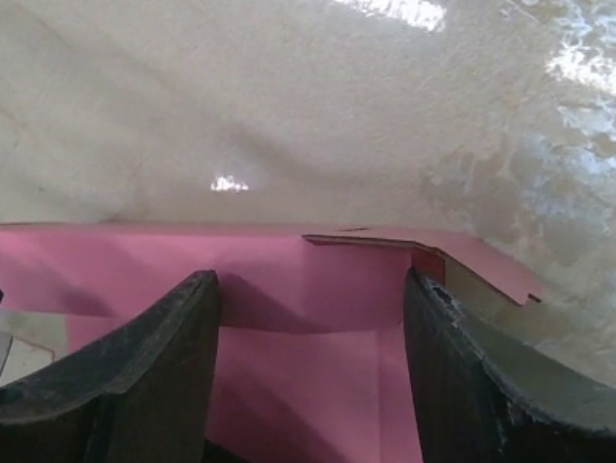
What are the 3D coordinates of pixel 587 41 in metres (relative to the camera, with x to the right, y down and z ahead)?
(0.086, -0.059, 0.184)

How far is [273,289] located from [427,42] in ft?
0.338

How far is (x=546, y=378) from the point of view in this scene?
0.082m

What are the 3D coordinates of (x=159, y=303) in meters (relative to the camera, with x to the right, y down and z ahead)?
(-0.029, 0.014, 0.119)

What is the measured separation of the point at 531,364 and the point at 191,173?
0.177 meters

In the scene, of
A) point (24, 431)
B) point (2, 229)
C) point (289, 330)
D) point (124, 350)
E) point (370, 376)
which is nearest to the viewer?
point (24, 431)

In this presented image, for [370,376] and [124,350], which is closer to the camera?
[124,350]

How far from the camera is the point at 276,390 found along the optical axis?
238 mm

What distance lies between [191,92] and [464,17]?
0.346 feet

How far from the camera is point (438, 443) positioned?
0.349ft

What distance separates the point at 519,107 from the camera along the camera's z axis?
194 millimetres

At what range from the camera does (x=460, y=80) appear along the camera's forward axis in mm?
199

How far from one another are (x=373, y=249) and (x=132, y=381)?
0.081 meters

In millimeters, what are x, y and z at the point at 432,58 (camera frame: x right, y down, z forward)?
(42, -58, 202)

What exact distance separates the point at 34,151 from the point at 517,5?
205mm

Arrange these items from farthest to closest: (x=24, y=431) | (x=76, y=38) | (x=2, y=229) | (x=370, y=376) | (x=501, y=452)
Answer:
(x=76, y=38), (x=370, y=376), (x=2, y=229), (x=501, y=452), (x=24, y=431)

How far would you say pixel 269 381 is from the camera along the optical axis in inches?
9.38

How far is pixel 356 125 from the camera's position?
214 mm

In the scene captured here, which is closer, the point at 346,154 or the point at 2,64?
the point at 346,154

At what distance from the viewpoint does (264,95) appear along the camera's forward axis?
0.739 ft

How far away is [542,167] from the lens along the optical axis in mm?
194

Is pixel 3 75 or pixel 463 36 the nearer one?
pixel 463 36

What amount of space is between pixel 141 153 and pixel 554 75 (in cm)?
15.7
